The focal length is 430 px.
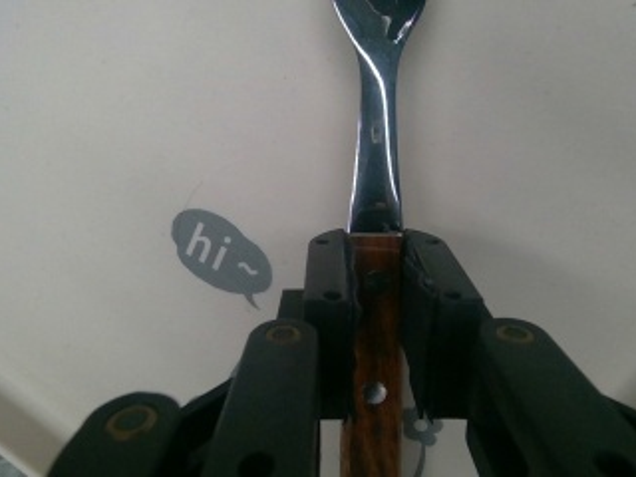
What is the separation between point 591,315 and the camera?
10.6cm

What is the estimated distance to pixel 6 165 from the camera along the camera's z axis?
132mm

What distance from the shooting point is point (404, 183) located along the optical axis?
0.106 meters

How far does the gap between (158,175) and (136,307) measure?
0.039 meters

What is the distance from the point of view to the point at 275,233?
0.390 feet

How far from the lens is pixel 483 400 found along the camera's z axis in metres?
0.066

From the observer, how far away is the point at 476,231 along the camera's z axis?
10.9cm

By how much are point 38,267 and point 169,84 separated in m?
0.069

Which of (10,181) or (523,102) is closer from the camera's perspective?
(523,102)

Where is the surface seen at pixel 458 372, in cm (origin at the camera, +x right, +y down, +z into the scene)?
(2.4, 2.3, 7.2)

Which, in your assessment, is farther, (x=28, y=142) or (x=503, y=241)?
(x=28, y=142)

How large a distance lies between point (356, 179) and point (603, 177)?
2.42 inches

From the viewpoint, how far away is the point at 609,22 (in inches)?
3.82

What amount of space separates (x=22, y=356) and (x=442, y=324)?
0.134 meters

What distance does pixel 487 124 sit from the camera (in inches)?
4.14

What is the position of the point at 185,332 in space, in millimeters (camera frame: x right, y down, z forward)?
(-38, 28, 128)

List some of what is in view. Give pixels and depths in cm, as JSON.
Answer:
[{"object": "wooden handle", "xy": [374, 307], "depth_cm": 8.9}]
